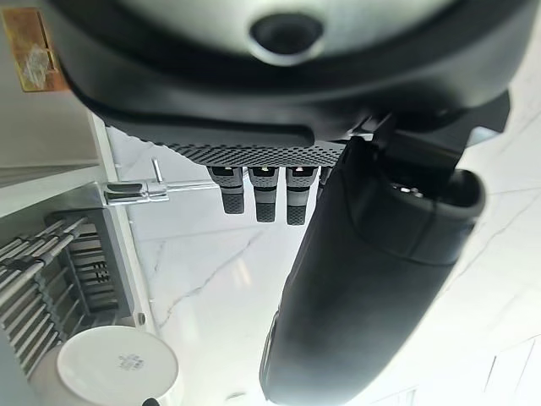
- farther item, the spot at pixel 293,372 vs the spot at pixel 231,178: The spot at pixel 231,178.
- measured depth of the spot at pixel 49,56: 0.355 m.
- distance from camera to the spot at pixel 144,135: 0.066 m.
